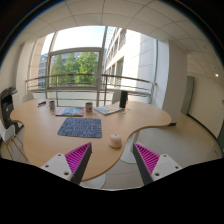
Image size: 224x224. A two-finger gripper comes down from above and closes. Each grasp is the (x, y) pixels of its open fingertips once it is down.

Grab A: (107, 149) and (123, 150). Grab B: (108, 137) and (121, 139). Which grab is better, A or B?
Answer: B

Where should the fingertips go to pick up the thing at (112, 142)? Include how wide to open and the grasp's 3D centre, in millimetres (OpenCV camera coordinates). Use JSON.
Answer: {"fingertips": [[107, 140], [122, 143]], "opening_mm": 90, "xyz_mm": [18, 175, 484]}

